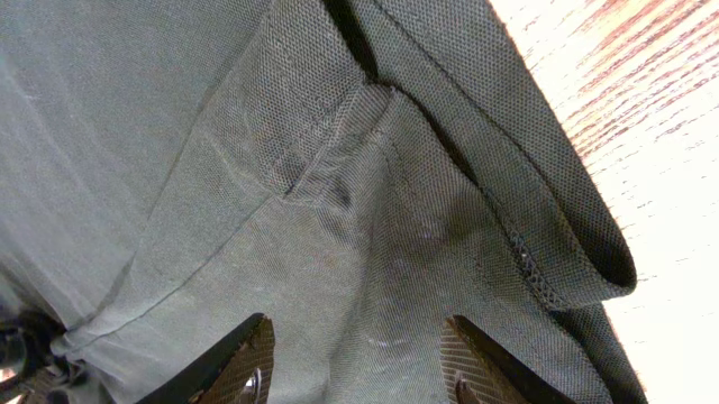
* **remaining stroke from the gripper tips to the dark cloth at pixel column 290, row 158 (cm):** 4.8
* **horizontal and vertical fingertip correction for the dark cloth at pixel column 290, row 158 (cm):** left: 2.3, up: 3.2
